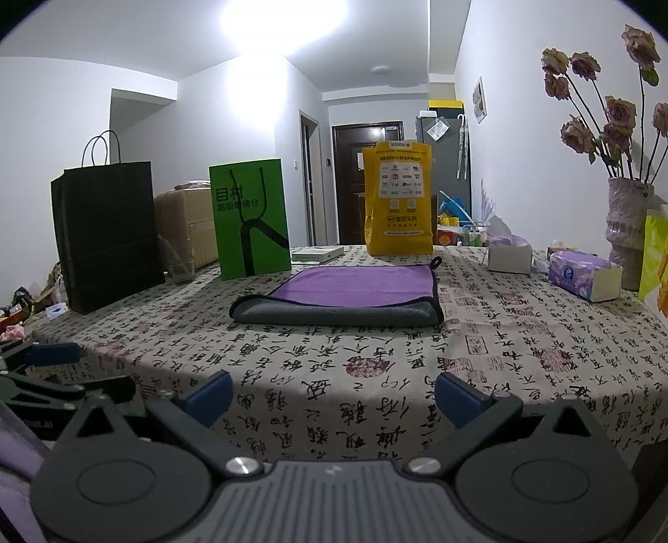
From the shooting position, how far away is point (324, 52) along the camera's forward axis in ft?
9.450

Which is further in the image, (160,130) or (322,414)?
(160,130)

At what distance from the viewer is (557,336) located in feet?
1.064

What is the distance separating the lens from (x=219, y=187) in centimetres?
64.7

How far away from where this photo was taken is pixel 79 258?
496 millimetres

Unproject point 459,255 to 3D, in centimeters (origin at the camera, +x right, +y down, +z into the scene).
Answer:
(34.6, -12.6, 82.0)

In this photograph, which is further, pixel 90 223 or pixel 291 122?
pixel 291 122

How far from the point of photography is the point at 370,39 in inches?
100.67

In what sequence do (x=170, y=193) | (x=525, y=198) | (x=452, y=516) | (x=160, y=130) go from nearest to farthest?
(x=452, y=516), (x=170, y=193), (x=525, y=198), (x=160, y=130)

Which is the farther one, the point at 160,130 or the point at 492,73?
the point at 160,130

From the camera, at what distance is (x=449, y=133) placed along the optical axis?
289.6 cm

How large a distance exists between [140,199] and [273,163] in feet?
1.137

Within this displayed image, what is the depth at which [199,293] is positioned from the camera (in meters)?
0.613

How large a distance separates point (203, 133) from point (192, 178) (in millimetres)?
567

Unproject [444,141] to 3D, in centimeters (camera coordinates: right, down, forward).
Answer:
(118.4, -174.2, 295.1)

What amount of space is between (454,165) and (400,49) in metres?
1.662

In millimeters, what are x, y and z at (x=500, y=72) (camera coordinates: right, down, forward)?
(1040, -1443, 1354)

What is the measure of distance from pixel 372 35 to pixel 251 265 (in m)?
3.388

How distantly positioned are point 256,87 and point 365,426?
3.635 m

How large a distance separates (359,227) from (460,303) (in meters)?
4.894

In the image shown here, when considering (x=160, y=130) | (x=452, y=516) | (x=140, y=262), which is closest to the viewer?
(x=452, y=516)

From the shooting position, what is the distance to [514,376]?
26.4 centimetres

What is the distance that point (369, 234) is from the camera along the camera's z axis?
86.0 centimetres
